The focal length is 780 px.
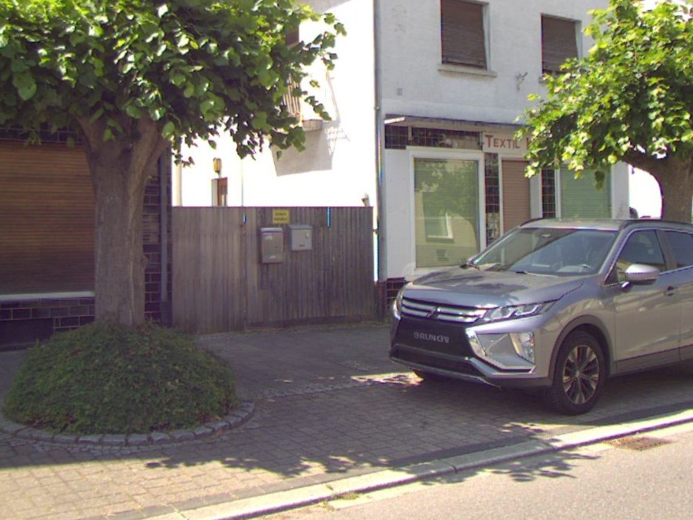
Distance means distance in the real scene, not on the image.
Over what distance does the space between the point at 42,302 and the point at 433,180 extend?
6910mm

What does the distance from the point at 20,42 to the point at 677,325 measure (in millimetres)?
6463

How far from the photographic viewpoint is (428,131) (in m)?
13.3

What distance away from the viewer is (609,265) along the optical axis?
28.5 feet

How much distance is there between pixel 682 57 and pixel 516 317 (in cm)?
508

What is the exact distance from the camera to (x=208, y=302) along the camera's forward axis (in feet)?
35.9

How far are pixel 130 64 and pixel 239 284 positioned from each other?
591cm

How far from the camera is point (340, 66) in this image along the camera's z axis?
13.3 meters

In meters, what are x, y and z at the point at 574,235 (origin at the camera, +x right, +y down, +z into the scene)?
(2.47, -0.27, 9.01)

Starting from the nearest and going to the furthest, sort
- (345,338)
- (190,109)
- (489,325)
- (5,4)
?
(5,4) → (190,109) → (489,325) → (345,338)

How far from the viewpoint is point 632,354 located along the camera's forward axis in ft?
25.3

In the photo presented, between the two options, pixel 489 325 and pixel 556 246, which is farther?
pixel 556 246

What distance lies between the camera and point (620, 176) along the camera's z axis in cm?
1648

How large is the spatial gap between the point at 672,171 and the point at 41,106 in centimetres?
866

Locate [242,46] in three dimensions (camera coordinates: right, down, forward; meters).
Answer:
(-0.78, -1.53, 5.65)

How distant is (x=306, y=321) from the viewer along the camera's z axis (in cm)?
1181

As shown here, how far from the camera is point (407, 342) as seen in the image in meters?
7.19

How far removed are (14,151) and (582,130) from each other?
7371mm

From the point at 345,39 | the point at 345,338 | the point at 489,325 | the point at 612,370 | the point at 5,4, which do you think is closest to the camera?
the point at 5,4

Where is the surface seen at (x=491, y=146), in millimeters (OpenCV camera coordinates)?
(2520, -1956, 14172)

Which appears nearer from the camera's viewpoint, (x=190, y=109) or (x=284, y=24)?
(x=190, y=109)

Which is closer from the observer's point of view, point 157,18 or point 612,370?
point 157,18

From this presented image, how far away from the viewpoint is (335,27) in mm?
6878
